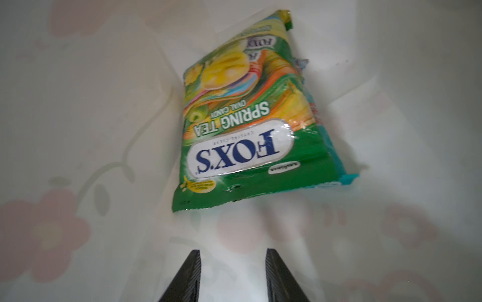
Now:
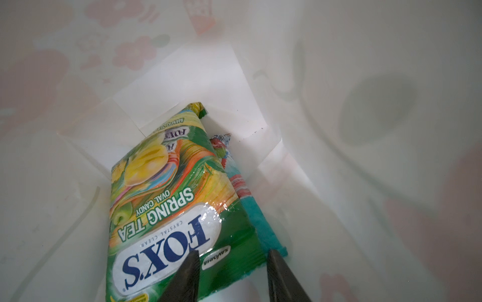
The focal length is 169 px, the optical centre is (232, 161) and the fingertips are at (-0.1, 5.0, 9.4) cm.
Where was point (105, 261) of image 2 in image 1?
[179, 149]
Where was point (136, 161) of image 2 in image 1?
[214, 66]
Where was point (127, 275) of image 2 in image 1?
[199, 163]
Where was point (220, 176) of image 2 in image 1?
[302, 97]
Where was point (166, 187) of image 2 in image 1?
[243, 97]
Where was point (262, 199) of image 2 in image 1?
[333, 133]
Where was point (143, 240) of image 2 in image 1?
[215, 139]
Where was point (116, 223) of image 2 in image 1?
[192, 120]
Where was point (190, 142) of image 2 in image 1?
[276, 55]
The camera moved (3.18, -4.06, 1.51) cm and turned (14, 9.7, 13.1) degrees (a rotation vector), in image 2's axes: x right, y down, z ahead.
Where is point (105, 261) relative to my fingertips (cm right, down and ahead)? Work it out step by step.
In image 1: (179, 149)
Lens distortion: small, but non-square pixels can throw off triangulation
Depth by eye ~ 15.7 cm
Right of the camera ~ -11.8 cm
Down from the camera ~ 8.6 cm
Offset = (right, down, depth) - fingertips = (-11.8, 8.6, 15.7) - (-0.1, 5.0, 9.4) = (-11.7, 3.6, 6.3) cm
Would closing now pinch that exact spot? no
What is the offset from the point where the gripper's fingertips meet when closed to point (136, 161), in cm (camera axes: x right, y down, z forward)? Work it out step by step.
In image 1: (214, 66)
Lens distortion: small, but non-square pixels can throw off triangulation
Depth by eye ~ 16.9 cm
Right of the camera = (x - centre x) * depth / focal length = (136 - 232) * 16.9 / 169 = -9.6 cm
Down from the camera = (y - centre y) * depth / focal length = (161 - 161) * 16.9 / 169 = 0.0 cm
Offset = (right, down, depth) - fingertips = (-9.6, 0.0, 16.9) - (-0.1, 5.0, 9.4) = (-9.5, -5.0, 7.5) cm
Would closing now pinch that exact spot? no
